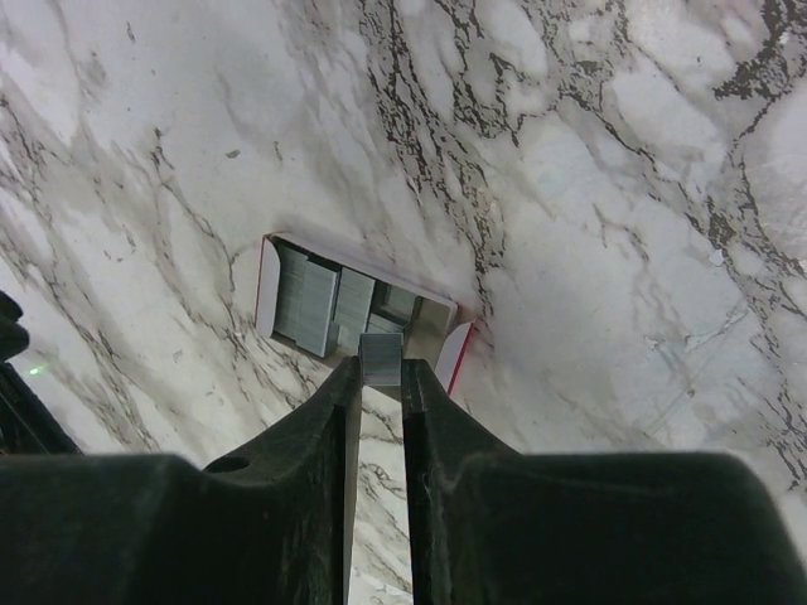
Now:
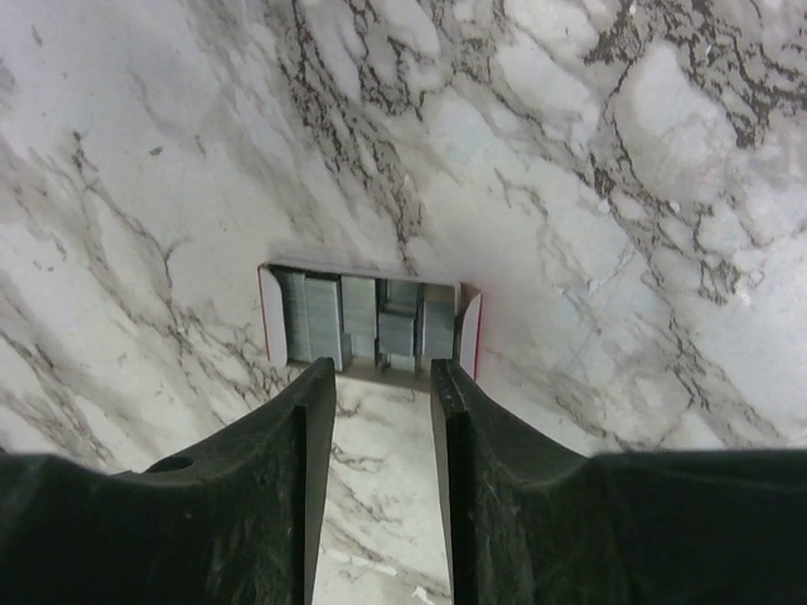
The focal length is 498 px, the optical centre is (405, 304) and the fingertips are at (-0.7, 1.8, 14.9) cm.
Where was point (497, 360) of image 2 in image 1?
[570, 408]
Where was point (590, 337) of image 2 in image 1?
[681, 397]
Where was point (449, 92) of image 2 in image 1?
[552, 117]
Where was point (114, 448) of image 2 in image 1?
[161, 439]
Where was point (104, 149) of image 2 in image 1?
[182, 147]
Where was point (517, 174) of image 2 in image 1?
[619, 212]
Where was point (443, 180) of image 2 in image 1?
[533, 211]
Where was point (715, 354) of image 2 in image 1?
out of view
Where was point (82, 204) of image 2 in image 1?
[156, 200]
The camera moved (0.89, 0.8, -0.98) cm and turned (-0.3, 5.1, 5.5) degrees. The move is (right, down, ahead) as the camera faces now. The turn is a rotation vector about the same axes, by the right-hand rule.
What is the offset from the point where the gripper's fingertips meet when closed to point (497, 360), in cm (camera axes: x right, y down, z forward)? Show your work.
Same point in image 1: (570, 408)
Lens distortion: small
Without the rotation = (570, 408) rotated by (0.3, -5.1, -5.5) degrees = (531, 389)
Shift in x = 531 - 497 = 34 px
Pixels from centre = 531 - 405 = 126 px
Depth = (focal length * move right - pixels from centre * move ahead) / shift = (498 * 0.89 - 126 * (-0.98)) / 34 = (443.22 - (-123.48)) / 34 = 566.7 / 34 = 16.7 cm
Right of the camera = (x - centre x) * depth / focal length = (497 - 405) * 16.7 / 498 = 3.1 cm
Down from the camera = (y - centre y) * depth / focal length = (360 - 304) * 16.7 / 498 = 1.9 cm
Offset = (right, down, depth) - fingertips = (3.1, 1.9, 16.7) - (-0.7, 1.8, 14.9) = (3.8, 0.1, 1.8) cm
Between the fingers? maybe
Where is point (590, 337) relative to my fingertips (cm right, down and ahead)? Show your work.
Same point in image 1: (681, 397)
Lens distortion: small
Without the rotation = (681, 397) rotated by (0.3, -5.1, -5.5) degrees = (633, 367)
Shift in x = 633 - 590 = 43 px
Pixels from centre = 633 - 405 = 228 px
Depth = (focal length * move right - pixels from centre * move ahead) / shift = (498 * 0.89 - 228 * (-0.98)) / 43 = (443.22 - (-223.44)) / 43 = 666.66 / 43 = 15.5 cm
Right of the camera = (x - centre x) * depth / focal length = (590 - 405) * 15.5 / 498 = 5.8 cm
Down from the camera = (y - centre y) * depth / focal length = (337 - 304) * 15.5 / 498 = 1.0 cm
Offset = (right, down, depth) - fingertips = (5.8, 1.0, 15.5) - (-0.7, 1.8, 14.9) = (6.5, -0.8, 0.6) cm
Between the fingers? no
